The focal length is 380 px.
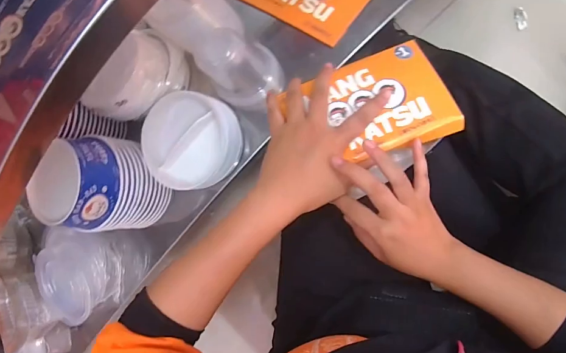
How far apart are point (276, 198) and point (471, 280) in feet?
0.679

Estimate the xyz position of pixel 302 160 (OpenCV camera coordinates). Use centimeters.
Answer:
(1.8, -1.5, 35.9)

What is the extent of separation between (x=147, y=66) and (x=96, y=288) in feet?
1.114

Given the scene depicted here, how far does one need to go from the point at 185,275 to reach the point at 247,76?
0.970 feet

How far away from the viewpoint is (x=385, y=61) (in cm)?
38.7

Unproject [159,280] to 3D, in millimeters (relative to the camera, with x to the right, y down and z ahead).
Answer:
(-122, 100, 345)

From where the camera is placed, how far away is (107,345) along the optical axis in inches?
11.91

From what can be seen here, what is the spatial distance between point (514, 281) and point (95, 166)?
1.574 ft

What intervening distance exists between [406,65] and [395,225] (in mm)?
172

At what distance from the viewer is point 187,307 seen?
331mm

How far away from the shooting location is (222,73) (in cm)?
44.8

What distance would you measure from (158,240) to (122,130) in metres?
0.215

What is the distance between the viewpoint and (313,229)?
0.477 m

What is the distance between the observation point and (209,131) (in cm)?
47.9

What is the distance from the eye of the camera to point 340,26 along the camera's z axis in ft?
1.654

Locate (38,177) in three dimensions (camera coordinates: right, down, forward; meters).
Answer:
(-0.306, -0.008, 0.401)

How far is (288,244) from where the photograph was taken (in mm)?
502

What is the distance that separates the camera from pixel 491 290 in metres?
0.313
